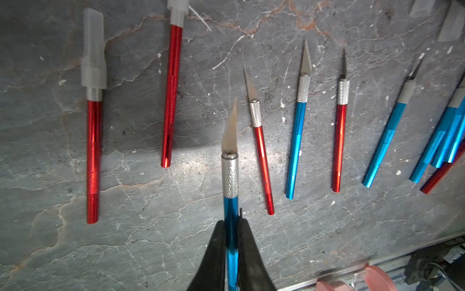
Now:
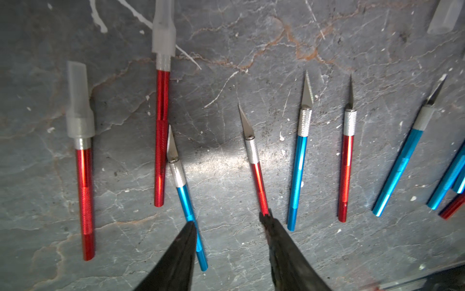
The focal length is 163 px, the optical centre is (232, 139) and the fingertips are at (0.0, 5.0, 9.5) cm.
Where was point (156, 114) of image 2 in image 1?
[167, 71]
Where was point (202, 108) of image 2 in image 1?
[210, 70]
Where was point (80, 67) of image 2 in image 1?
[98, 15]
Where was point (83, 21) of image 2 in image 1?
out of view
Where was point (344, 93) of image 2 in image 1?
[338, 64]
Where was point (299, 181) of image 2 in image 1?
[297, 149]
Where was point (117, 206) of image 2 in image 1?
[123, 168]
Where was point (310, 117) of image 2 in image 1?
[308, 84]
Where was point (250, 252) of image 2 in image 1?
[251, 222]
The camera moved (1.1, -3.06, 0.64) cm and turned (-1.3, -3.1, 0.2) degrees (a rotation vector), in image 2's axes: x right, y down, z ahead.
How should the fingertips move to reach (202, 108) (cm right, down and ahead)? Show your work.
Same point in image 1: (210, 70)
Lens distortion: small
Corrected for the turn = (210, 70) rotated by (1.3, 3.1, -0.2) degrees = (219, 66)
Shift in y = 66 - 108 = -42 px
Pixels from centre = 66 - 139 = -73 px
Depth = (focal length * move down - pixels from centre * move ahead) / shift = (163 * (-3.06) - (-73) * 0.64) / (-42) = (-498.78 - (-46.72)) / (-42) = -452.06 / (-42) = 10.8 cm
Right of the camera: about -2.0 cm
Down from the camera: about -1.9 cm
Offset = (right, down, depth) - fingertips = (-2.0, -1.9, 10.8) - (0.0, 5.0, 9.5) = (-2.0, -6.9, 1.3) cm
Would closing now pinch that exact spot? no
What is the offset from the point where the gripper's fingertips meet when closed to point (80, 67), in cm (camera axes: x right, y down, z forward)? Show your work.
Same point in image 1: (98, 15)
Lens distortion: small
Corrected for the turn = (98, 15) rotated by (1.3, 3.1, -0.2) degrees = (110, 15)
Shift in y = 15 - 67 = -52 px
Pixels from centre = 15 - 139 = -124 px
Depth = (focal length * move down - pixels from centre * move ahead) / shift = (163 * (-3.06) - (-124) * 0.64) / (-52) = (-498.78 - (-79.36)) / (-52) = -419.42 / (-52) = 8.1 cm
Right of the camera: about -7.5 cm
Down from the camera: about -3.3 cm
Offset = (right, down, depth) - fingertips = (-7.5, -3.3, 8.1) - (0.0, 5.0, 9.5) = (-7.5, -8.3, -1.4) cm
Would closing now pinch that exact spot? no
